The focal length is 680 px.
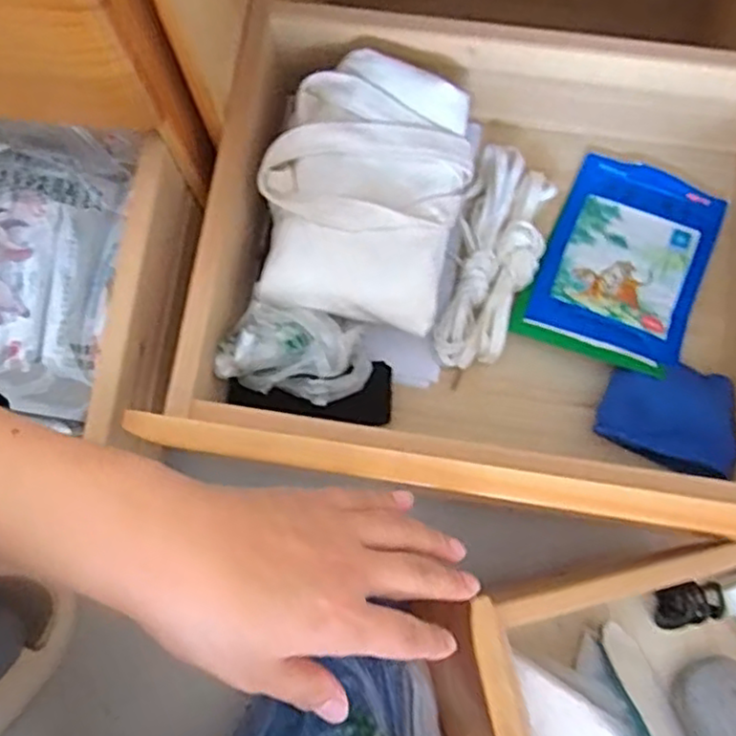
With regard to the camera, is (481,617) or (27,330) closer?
(481,617)

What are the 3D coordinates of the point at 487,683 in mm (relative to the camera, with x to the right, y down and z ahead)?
(69, 182, 386)

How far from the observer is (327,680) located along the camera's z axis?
0.28 meters

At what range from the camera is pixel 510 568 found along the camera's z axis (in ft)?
1.91

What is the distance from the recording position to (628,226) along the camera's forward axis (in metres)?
0.53

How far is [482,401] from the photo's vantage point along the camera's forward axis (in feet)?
1.68

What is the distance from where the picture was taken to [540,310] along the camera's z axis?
1.668 feet

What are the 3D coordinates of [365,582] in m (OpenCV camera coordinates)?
(-0.001, 0.090, 0.283)

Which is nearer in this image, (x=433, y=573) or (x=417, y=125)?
(x=433, y=573)

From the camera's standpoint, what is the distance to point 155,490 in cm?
24.2

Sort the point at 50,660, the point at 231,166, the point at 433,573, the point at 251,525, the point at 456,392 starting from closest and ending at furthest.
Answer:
1. the point at 251,525
2. the point at 433,573
3. the point at 231,166
4. the point at 456,392
5. the point at 50,660

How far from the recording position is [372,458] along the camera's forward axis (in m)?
0.38

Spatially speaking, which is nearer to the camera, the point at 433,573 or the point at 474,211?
the point at 433,573

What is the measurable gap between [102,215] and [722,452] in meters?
0.47

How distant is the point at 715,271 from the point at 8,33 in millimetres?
486

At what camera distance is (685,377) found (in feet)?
1.59

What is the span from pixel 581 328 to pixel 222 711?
0.45 metres

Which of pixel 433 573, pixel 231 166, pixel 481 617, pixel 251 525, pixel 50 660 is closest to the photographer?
pixel 251 525

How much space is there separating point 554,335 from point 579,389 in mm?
44

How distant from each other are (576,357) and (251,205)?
25.8cm

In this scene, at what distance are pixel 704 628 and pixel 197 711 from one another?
0.43 m

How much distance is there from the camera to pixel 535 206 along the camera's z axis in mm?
515

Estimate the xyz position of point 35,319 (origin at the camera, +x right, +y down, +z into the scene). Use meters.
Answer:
(-0.238, -0.034, 0.489)
